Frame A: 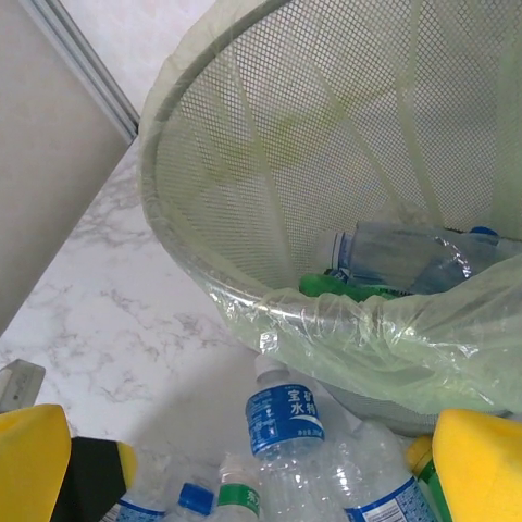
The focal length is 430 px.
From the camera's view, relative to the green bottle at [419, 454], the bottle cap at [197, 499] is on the left.
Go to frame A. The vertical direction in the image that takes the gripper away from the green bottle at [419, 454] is up.
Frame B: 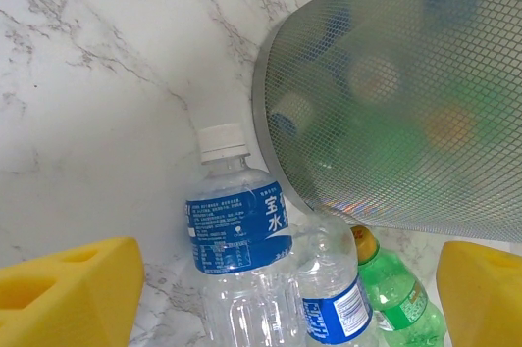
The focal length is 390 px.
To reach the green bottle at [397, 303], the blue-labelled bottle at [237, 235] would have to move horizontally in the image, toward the right.
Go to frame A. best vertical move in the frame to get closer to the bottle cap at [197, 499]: down
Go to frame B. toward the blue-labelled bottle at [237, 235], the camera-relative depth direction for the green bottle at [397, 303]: closer
